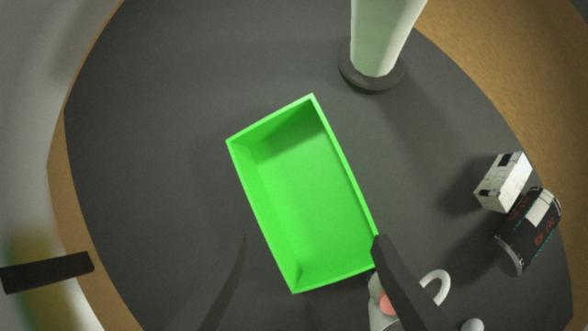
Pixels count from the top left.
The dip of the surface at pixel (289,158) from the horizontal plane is 0 deg.
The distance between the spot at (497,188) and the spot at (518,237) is 7.1 centimeters.
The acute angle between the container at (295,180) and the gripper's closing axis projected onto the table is 64 deg.
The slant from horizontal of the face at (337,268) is 90 deg.
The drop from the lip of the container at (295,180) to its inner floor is 5.0 centimeters.
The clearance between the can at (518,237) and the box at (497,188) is 2.8 centimeters.
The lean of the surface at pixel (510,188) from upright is 90 deg.
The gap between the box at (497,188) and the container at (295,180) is 14.5 centimeters.
